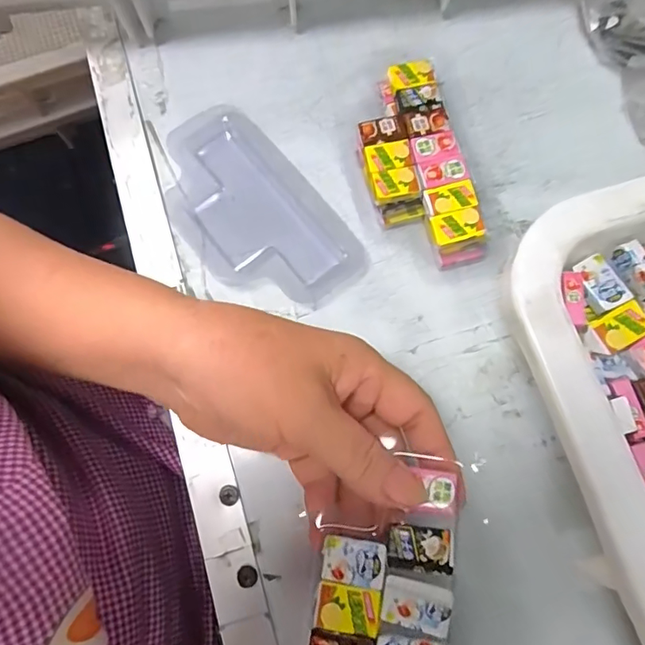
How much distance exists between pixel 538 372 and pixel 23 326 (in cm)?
22.2

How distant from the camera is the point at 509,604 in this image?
0.809 ft

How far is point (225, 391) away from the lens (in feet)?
0.64

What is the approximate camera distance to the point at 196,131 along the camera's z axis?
31.6cm

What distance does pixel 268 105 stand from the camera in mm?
324

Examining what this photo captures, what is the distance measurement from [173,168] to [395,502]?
22.6 centimetres

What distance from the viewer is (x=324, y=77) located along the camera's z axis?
334 mm

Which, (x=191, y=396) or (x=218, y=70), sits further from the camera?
(x=218, y=70)

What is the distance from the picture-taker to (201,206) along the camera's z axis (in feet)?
1.00

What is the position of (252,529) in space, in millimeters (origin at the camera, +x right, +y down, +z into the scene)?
(-35, 104, 255)

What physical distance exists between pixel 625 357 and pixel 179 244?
0.782ft

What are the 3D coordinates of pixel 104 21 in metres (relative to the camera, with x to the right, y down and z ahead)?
(-0.145, -0.200, 0.338)

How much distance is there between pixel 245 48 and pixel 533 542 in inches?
13.46

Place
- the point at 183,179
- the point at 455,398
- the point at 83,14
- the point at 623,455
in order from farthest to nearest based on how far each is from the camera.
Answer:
the point at 83,14
the point at 183,179
the point at 455,398
the point at 623,455

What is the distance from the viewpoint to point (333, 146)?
1.035 feet

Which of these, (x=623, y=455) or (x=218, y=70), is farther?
(x=218, y=70)

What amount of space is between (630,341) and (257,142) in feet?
0.77

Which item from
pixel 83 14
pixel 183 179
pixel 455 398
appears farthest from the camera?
pixel 83 14

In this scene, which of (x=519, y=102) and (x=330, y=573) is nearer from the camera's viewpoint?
(x=330, y=573)

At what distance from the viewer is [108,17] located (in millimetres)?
338

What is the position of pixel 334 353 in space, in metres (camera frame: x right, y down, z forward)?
(0.005, 0.013, 0.208)

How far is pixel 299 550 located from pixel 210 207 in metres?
0.20

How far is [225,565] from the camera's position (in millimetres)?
250
